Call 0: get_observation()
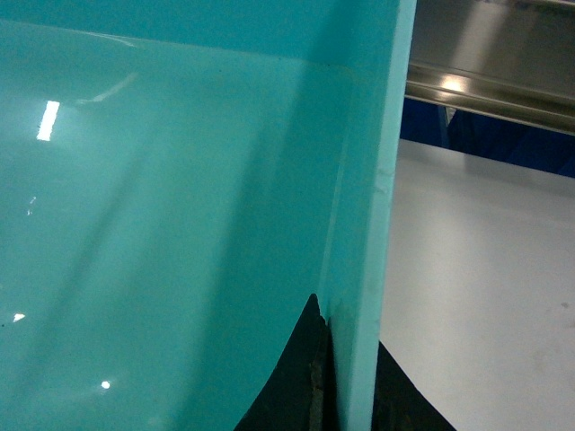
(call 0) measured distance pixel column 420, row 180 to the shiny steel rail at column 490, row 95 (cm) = 10
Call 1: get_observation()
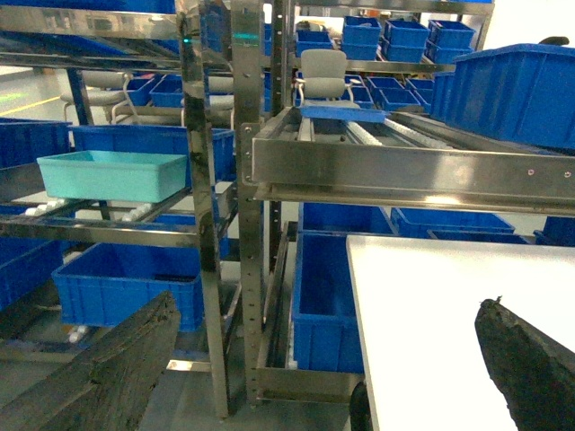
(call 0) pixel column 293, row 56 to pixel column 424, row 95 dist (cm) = 18
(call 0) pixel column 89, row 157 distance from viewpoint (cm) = 18
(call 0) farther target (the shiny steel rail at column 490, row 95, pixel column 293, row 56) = shiny steel rail at column 490, row 95
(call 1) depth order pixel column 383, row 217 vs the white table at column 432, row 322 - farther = pixel column 383, row 217
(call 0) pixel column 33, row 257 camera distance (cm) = 17
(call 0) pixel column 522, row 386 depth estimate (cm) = 28
